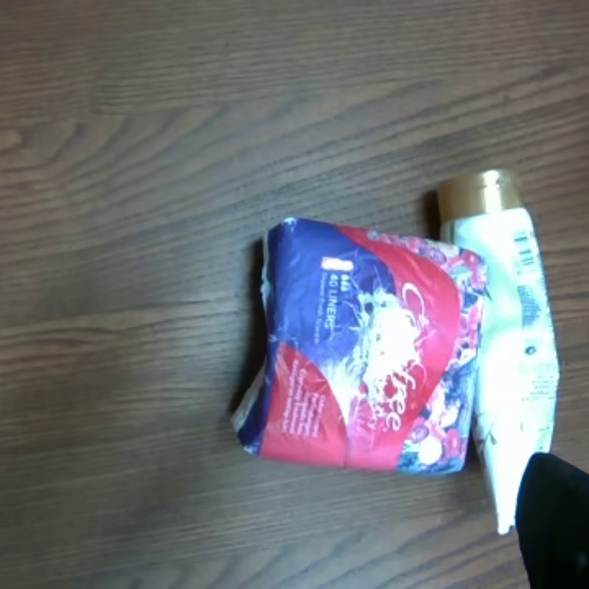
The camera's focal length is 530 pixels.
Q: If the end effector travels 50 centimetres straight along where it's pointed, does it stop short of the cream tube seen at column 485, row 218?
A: no
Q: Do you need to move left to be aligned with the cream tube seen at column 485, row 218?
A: no
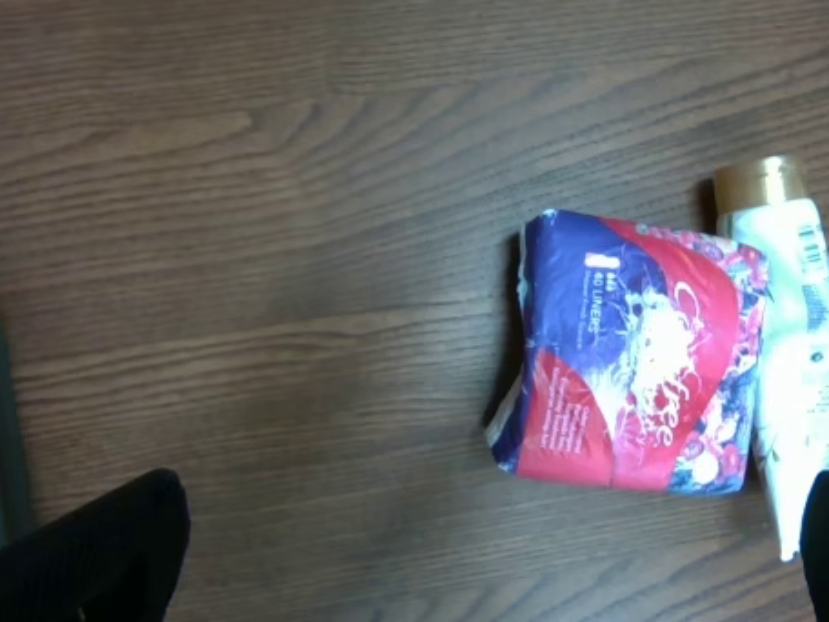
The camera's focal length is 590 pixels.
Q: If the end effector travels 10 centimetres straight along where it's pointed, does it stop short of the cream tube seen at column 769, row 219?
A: yes
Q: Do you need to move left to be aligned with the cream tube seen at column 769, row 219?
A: no
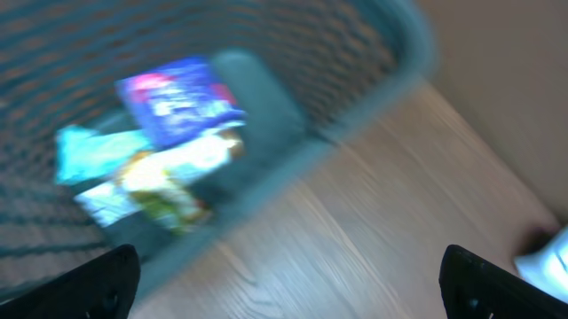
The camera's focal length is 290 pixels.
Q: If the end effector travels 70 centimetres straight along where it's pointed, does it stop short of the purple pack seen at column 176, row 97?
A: no
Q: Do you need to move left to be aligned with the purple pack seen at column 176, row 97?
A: yes
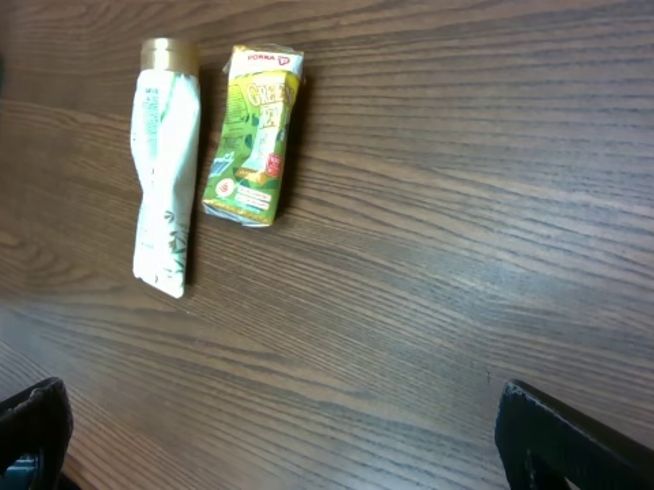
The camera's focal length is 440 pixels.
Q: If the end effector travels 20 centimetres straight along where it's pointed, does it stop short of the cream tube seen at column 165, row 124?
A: yes
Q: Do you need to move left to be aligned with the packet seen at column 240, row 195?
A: yes
